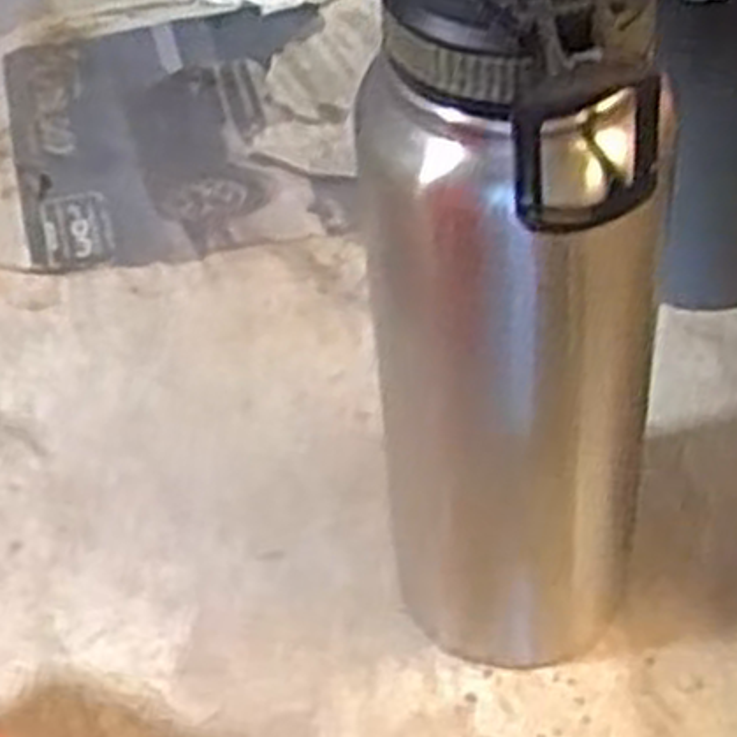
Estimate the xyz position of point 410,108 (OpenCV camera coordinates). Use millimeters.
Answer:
(11, -65, 346)

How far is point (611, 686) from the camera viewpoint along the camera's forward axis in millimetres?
493

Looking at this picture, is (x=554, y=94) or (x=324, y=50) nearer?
(x=554, y=94)

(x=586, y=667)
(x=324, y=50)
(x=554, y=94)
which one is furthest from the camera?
(x=324, y=50)

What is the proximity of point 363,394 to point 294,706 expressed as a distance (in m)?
0.144

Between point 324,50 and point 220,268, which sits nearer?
point 220,268

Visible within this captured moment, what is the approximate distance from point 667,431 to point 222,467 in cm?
18.2

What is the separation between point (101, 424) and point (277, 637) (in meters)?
0.134

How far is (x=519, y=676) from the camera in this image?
19.62 inches

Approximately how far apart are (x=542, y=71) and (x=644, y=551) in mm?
273

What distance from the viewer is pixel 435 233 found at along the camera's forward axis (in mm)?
365

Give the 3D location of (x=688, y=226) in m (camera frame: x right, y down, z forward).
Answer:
(0.134, -0.060, 0.579)

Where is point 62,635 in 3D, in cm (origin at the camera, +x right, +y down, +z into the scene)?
(-11.3, 9.9, 52.9)

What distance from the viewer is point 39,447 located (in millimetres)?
586

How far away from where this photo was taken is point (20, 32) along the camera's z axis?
0.784 meters

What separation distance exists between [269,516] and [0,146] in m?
0.270

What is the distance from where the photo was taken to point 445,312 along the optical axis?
1.273 ft

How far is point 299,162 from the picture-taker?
2.253ft

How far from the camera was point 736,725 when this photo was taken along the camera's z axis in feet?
1.571

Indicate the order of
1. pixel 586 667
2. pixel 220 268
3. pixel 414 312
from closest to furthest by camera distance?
pixel 414 312 → pixel 586 667 → pixel 220 268

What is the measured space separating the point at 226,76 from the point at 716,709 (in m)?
0.422

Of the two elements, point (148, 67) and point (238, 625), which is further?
point (148, 67)

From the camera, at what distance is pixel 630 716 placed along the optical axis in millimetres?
486
